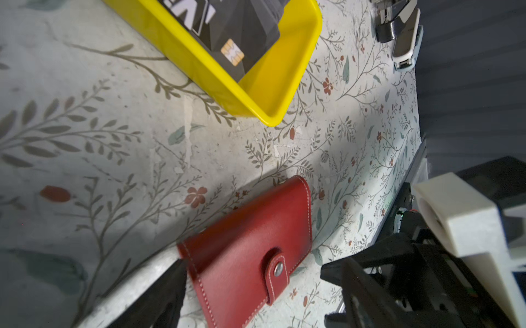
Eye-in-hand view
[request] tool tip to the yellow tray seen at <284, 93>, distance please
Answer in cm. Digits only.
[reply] 9
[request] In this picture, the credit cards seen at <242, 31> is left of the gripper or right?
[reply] left
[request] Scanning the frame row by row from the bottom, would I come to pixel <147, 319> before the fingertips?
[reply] yes
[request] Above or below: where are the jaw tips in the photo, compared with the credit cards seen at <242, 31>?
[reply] below
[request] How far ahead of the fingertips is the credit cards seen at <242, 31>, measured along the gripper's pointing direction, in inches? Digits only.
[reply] 2
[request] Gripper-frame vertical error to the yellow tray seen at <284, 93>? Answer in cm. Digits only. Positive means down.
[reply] -7
